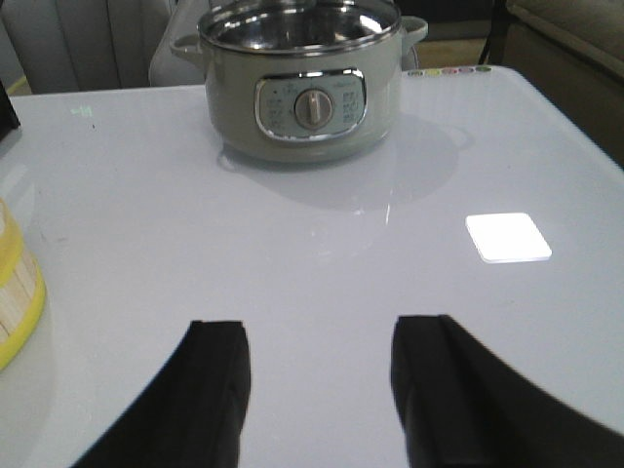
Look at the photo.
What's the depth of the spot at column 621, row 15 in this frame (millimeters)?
It's roughly 1191 mm from the lens.
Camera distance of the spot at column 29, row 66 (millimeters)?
Maybe 1333 mm.
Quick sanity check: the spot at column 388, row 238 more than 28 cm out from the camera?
Yes.
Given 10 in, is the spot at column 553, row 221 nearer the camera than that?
No.
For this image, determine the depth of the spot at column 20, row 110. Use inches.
Estimated at 29.4 in.
